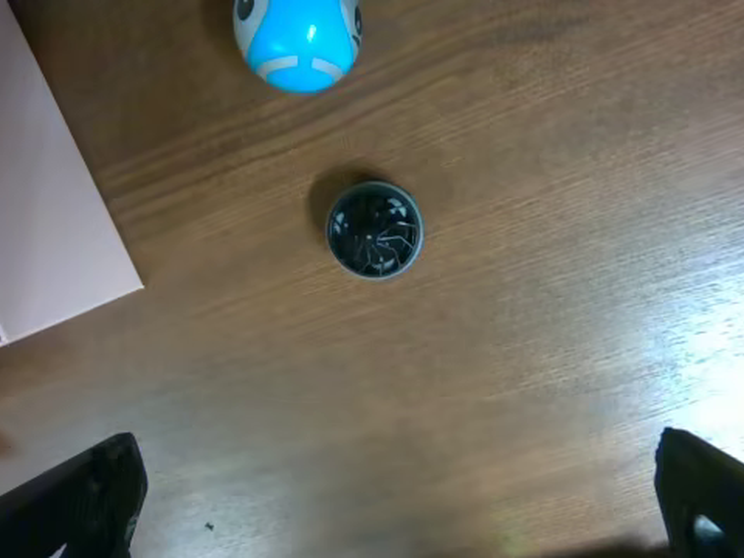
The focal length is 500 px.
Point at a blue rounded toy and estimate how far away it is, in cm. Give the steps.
Pixel: (299, 36)
Endpoints: (239, 46), (358, 46)
Size in pixels = 358 − 239 = 119 px
True size ≈ 5.5 cm
Distance = focal length × true size / size in pixels = 500 × 5.5 / 119 = 23.1 cm
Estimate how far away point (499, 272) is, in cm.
28.8
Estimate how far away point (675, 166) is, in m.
0.263
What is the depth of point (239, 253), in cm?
30.6
